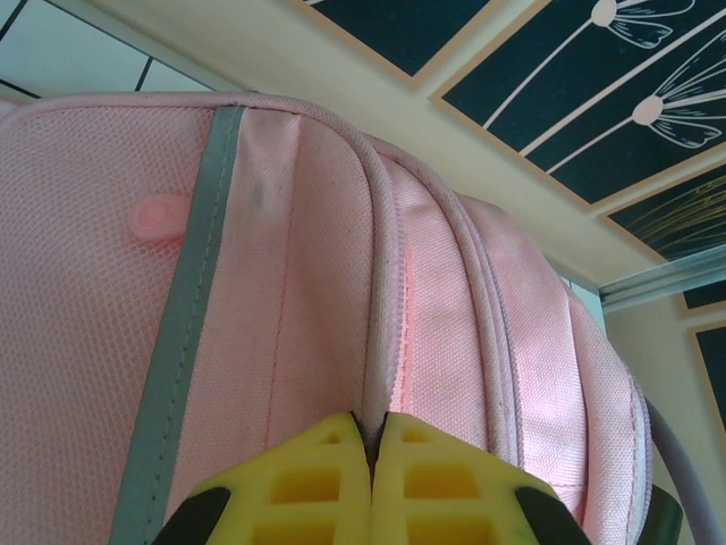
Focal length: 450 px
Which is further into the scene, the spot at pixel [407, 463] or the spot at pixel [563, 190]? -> spot at pixel [563, 190]
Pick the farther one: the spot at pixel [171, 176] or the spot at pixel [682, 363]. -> spot at pixel [682, 363]
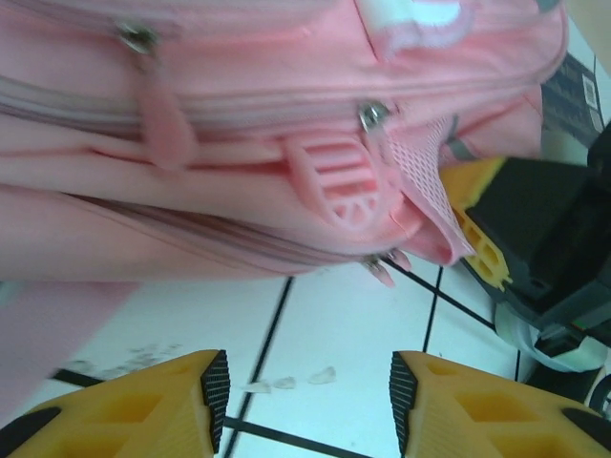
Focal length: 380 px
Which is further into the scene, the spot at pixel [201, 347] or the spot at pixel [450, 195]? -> spot at pixel [450, 195]
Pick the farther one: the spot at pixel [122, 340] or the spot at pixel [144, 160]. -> spot at pixel [122, 340]
